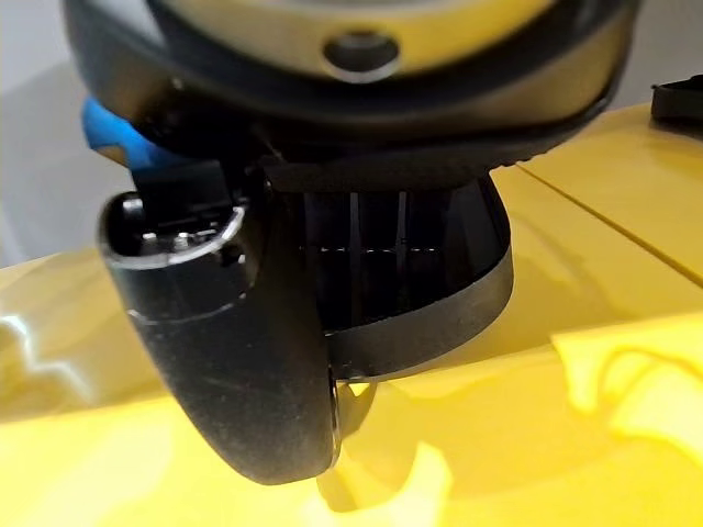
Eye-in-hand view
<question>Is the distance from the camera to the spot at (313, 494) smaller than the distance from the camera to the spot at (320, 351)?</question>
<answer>no</answer>
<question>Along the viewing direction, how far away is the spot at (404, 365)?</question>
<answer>4.8 inches</answer>
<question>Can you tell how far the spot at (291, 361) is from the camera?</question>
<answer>2.4 inches</answer>
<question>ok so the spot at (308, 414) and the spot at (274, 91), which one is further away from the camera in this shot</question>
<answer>the spot at (308, 414)</answer>
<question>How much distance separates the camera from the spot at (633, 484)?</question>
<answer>3.5 inches</answer>
